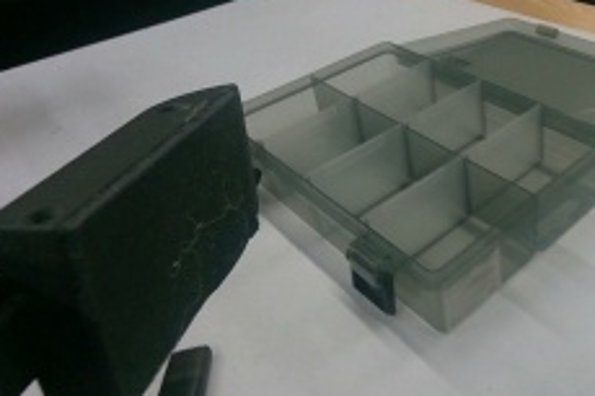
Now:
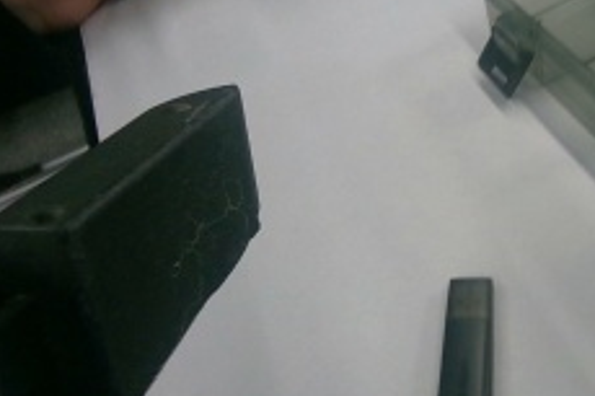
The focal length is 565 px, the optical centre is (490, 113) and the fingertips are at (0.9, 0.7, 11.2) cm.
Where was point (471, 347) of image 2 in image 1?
out of view
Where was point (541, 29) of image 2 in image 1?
[262, 149]
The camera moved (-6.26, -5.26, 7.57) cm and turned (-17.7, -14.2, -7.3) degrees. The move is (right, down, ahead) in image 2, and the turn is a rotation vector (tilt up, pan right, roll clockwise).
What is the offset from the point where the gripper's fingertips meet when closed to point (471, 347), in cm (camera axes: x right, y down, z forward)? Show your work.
Match in image 1: out of view, so can't triangulate
Estimated depth ≈ 18.4 cm
Right of the camera = (x − centre x) × depth ÷ focal length = (471 − 490) × 18.4 ÷ 565 = -0.6 cm
Down from the camera = (y − centre y) × depth ÷ focal length = (347 − 113) × 18.4 ÷ 565 = 7.6 cm
Offset = (right, down, depth) − fingertips = (-0.6, 7.6, 18.4) − (0.9, 0.7, 11.2) = (-1.5, 6.9, 7.2) cm
Between the fingers? no
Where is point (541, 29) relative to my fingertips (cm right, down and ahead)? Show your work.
Match in image 1: (262, 149)
Lens distortion: small
With the camera's turn undone = (262, 149) rotated by (17.7, 14.2, 7.3) degrees = (417, -45)
Disparity in x = 417 − 541 = -124 px
Pixels from centre = 417 − 490 = -73 px
Depth = (focal length × move right − pixels from centre × move ahead) ÷ disparity = (565 × (-6.26) − (-73) × 7.57) ÷ (-124) = (-3536.9 − (-552.61)) ÷ (-124) = -2984.29 ÷ (-124) = 24.1 cm
Right of the camera = (x − centre x) × depth ÷ focal length = (541 − 490) × 24.1 ÷ 565 = 2.2 cm
Down from the camera = (y − centre y) × depth ÷ focal length = (29 − 113) × 24.1 ÷ 565 = -3.6 cm
Offset = (right, down, depth) − fingertips = (2.2, -3.6, 24.1) − (0.9, 0.7, 11.2) = (1.3, -4.3, 12.9) cm
Between the fingers? no
